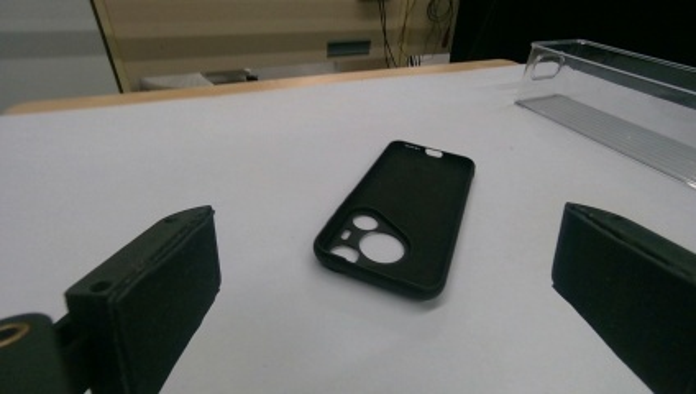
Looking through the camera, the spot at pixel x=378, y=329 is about 18.1 cm away.
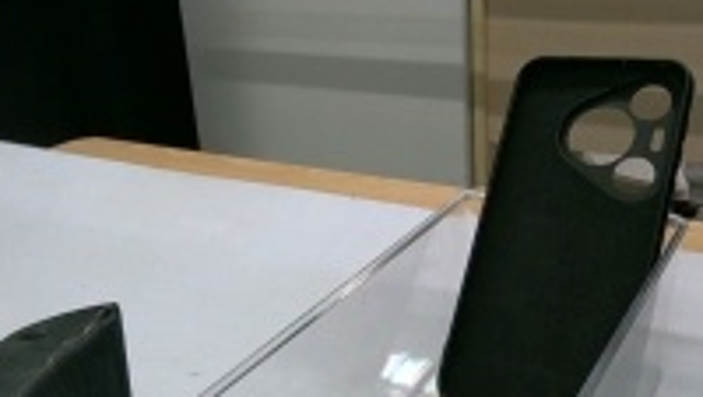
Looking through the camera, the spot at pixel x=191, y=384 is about 34.8 cm away.
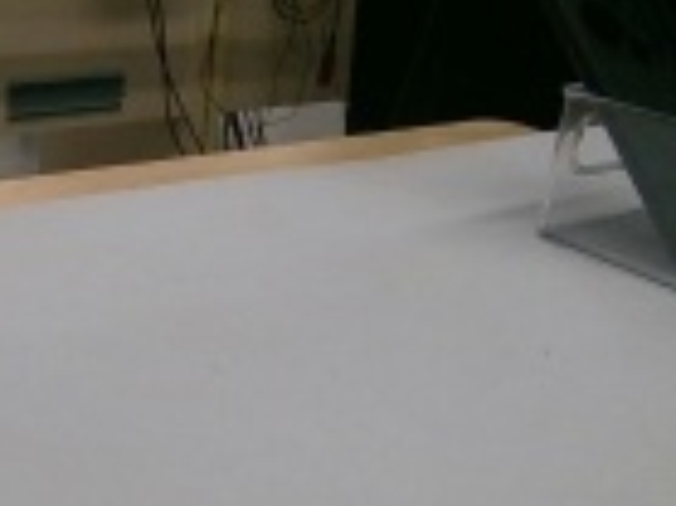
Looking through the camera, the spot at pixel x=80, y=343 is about 38.1 cm away.
